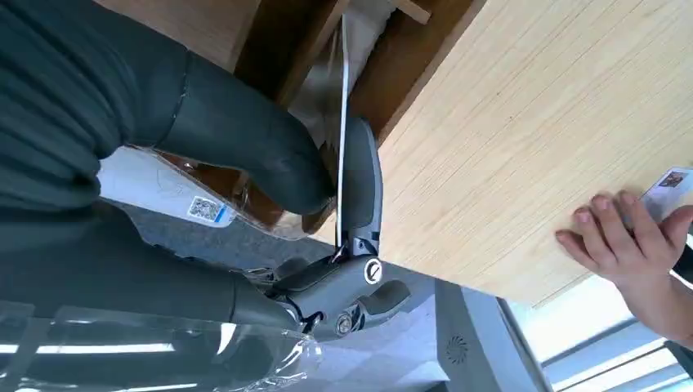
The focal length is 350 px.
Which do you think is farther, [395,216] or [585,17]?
[395,216]

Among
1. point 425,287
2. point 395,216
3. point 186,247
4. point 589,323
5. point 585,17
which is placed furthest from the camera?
point 589,323

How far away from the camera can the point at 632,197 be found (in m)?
0.381

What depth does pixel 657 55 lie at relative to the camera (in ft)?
0.909

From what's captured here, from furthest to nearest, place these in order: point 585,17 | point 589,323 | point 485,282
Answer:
1. point 589,323
2. point 485,282
3. point 585,17

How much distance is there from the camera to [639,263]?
40.6 cm

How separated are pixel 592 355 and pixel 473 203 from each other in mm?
3157

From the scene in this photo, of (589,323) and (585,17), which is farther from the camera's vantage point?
(589,323)

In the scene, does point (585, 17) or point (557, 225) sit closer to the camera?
point (585, 17)

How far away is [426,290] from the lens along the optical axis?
1.911 metres

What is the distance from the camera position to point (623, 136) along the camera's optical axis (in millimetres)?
331

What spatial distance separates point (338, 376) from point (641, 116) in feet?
8.504

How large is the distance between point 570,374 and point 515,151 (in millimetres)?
3277

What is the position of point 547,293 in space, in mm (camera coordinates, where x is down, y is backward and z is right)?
(141, -521, 296)

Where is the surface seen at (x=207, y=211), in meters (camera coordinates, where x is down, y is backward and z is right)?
(0.011, -0.284, -0.112)

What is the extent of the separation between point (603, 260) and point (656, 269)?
0.064 metres

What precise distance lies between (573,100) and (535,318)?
244.3cm

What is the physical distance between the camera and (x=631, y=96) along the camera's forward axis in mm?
301

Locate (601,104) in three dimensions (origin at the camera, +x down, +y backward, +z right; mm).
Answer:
(-81, -303, 219)

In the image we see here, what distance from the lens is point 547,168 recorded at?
345mm

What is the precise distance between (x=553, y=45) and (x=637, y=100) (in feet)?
0.380

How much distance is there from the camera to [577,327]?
251.5cm

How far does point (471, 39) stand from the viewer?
9.61 inches
